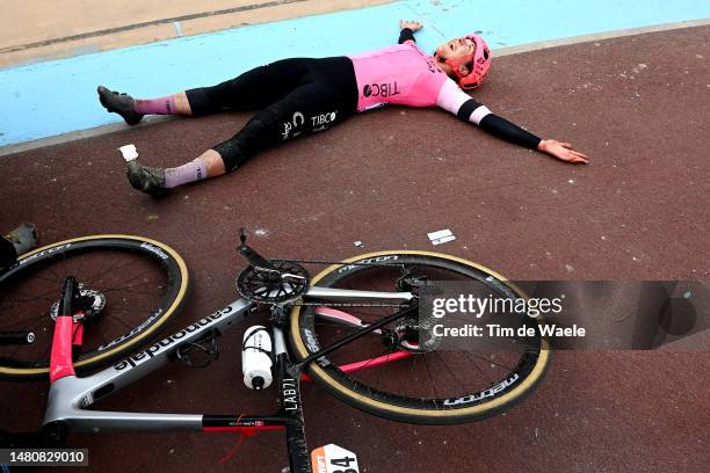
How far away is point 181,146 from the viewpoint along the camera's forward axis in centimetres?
450

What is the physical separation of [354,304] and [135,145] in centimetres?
268

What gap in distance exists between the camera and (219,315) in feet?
8.74

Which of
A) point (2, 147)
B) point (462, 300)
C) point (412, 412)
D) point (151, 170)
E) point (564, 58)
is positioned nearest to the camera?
point (412, 412)

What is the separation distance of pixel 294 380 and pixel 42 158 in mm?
3162

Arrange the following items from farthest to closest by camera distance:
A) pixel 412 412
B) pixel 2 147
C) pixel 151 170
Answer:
pixel 2 147 > pixel 151 170 > pixel 412 412

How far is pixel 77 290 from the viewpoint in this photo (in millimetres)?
2836

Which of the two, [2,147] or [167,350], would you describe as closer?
[167,350]

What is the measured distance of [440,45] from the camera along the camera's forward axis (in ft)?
17.7

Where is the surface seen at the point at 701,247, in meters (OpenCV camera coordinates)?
(2.15, 0.07, 3.57)

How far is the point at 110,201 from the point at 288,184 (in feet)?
4.00

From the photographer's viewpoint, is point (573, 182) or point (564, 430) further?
point (573, 182)

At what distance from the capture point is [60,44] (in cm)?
598

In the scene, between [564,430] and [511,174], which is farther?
[511,174]

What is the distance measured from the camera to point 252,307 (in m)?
2.71

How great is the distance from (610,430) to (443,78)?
3224mm

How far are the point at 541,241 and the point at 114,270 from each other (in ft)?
8.52

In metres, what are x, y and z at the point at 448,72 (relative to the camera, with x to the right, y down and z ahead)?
(0.83, -1.45, 5.09)

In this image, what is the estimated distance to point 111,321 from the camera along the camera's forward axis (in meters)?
3.07

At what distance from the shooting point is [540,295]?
3158mm

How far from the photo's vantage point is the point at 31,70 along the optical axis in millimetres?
5523

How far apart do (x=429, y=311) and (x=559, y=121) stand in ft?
9.50

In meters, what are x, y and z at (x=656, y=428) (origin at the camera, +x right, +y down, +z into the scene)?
(1.35, 0.86, 2.58)
